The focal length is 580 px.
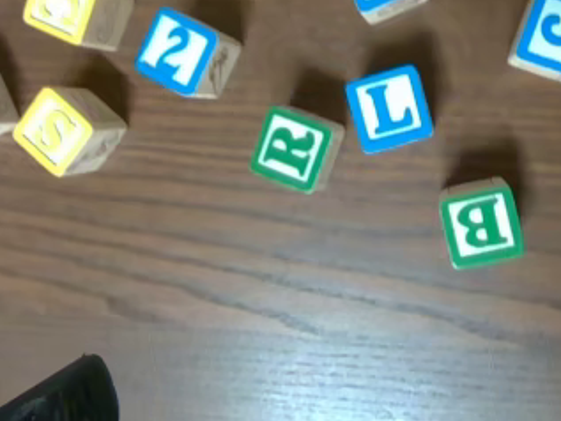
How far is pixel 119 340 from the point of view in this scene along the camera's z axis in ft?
1.04

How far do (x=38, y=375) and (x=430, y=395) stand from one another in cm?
20.9

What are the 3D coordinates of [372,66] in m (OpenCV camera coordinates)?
(0.043, -0.066, 0.258)

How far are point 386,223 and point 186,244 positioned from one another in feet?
0.33

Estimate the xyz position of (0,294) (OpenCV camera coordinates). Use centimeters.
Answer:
(-14.6, 4.4, 33.3)

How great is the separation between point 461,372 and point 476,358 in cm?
1.1

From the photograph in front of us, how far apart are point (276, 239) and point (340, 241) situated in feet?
0.10

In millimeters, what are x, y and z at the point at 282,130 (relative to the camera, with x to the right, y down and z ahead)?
(2, -34, 243)

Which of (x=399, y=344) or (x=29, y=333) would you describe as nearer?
(x=399, y=344)

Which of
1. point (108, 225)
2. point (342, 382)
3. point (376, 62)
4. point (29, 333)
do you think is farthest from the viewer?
point (29, 333)

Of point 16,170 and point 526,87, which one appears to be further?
point 16,170

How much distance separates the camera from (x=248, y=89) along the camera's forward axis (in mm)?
276

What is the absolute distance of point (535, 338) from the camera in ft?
0.84

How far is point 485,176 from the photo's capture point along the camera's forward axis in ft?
0.82

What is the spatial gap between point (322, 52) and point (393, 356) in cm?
14.9

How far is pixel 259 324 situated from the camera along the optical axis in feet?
0.96

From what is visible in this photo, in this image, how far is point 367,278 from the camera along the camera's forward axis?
0.28m

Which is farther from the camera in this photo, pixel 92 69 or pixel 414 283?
pixel 92 69

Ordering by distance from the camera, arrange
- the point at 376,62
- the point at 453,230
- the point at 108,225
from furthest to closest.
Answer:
the point at 108,225, the point at 376,62, the point at 453,230

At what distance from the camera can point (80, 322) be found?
1.057 ft

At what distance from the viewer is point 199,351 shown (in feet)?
1.00

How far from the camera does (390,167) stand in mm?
263

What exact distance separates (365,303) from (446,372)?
51 mm
